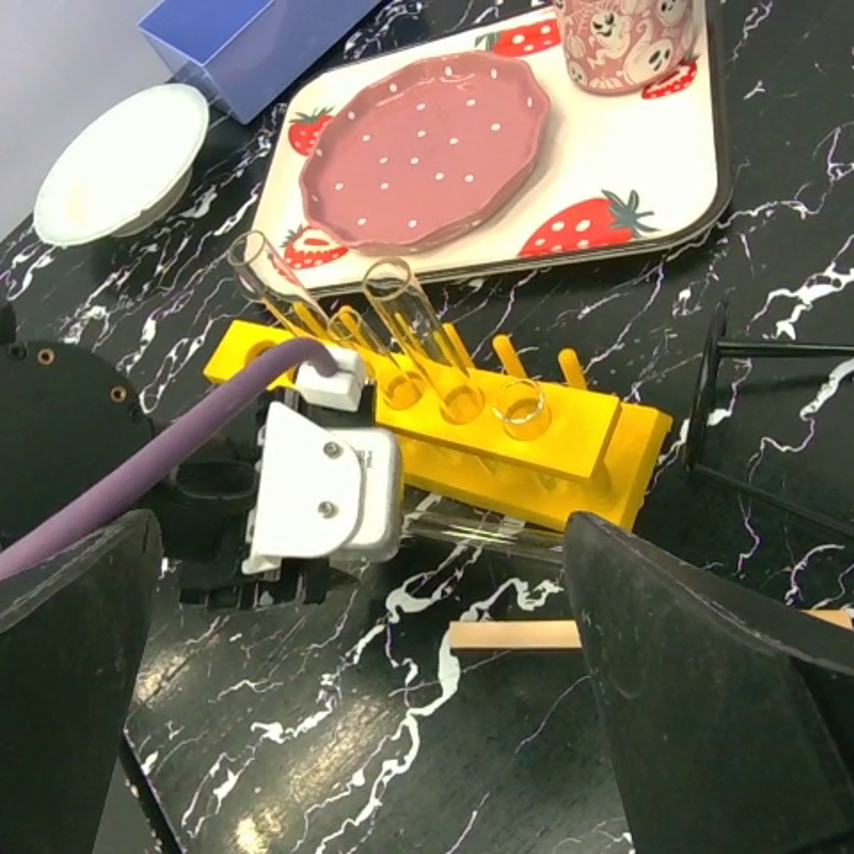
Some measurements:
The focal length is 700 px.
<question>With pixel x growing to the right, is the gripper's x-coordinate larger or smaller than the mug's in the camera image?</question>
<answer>smaller</answer>
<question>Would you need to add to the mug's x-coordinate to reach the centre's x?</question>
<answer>no</answer>
